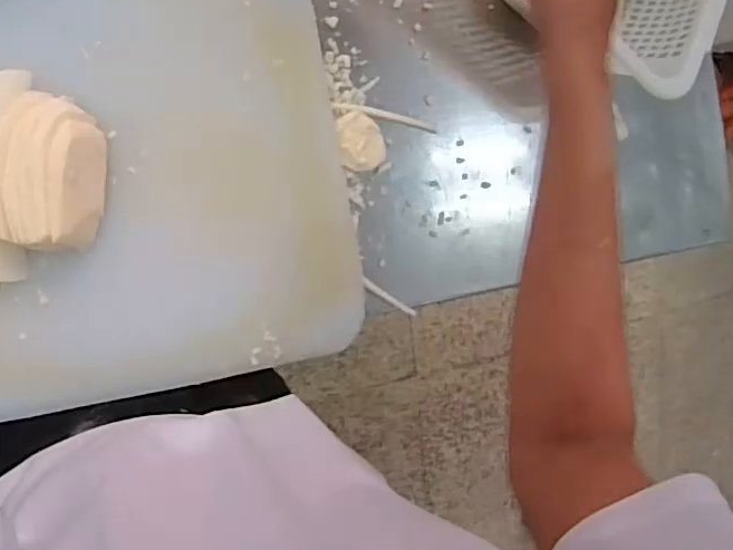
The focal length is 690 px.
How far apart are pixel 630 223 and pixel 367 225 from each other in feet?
0.961

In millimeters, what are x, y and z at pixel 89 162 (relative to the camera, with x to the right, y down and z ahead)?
(-183, -76, 426)

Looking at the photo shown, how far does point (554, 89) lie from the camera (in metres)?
0.389

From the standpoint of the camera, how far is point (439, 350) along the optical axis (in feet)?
5.424

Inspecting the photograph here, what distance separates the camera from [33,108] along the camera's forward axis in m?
0.401

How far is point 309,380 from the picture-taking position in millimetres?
1480

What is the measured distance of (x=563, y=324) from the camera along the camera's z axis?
387mm

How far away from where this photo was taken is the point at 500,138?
60.9cm

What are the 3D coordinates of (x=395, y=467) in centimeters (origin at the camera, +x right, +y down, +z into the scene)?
(8.1, 47.5, 166.2)

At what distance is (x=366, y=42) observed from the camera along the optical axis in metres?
0.554

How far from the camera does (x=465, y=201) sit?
0.592 metres

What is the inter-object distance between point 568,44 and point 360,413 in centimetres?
132.6

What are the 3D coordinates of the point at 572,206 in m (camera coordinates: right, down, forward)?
(0.122, -0.040, 0.389)

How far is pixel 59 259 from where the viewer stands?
1.449 ft
